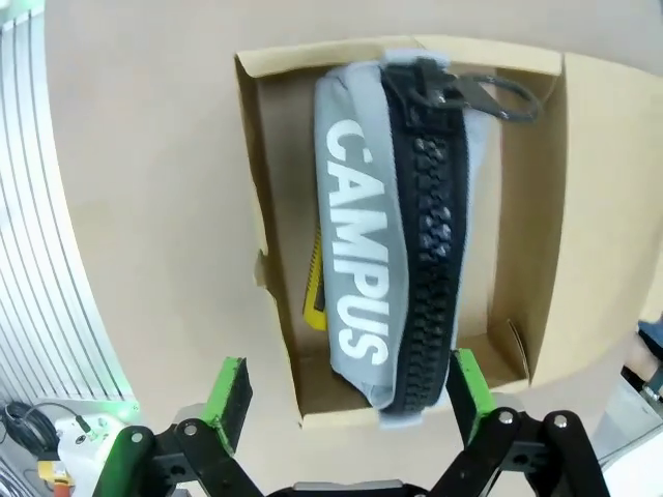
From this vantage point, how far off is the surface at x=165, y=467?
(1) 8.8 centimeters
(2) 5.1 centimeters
(1)
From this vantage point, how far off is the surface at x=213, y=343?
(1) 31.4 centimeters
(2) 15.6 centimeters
(1)
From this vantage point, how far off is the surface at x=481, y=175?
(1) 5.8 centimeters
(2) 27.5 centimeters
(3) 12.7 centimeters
(2)
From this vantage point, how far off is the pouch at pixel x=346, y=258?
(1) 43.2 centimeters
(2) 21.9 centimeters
(2)
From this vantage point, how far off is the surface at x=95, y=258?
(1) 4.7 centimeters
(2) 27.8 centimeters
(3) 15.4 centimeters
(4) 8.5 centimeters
(2)
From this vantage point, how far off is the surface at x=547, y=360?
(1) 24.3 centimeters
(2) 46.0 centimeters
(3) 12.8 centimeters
(1)
